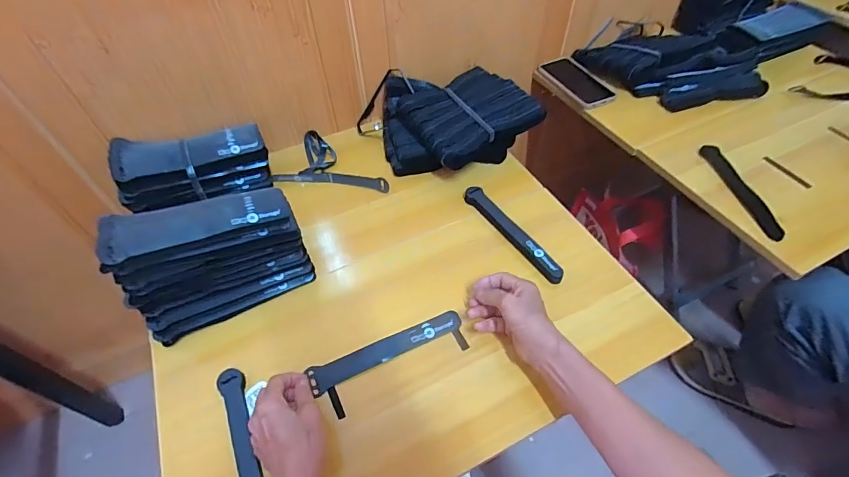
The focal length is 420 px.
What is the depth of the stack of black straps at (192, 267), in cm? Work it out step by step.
Endpoints: (100, 271), (281, 189)
True span ≈ 24.5 cm
Span in the image = √((281 − 100)² + (271 − 189)²) = 199 px
Distance = focal length × true span / span in the image = 420 × 24.5 / 199 = 51.7 cm
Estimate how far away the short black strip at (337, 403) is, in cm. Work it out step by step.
Endpoints: (330, 387), (342, 419)
True span ≈ 3.8 cm
Span in the image = √((342 − 330)² + (419 − 387)²) = 34 px
Distance = focal length × true span / span in the image = 420 × 3.8 / 34 = 46.9 cm
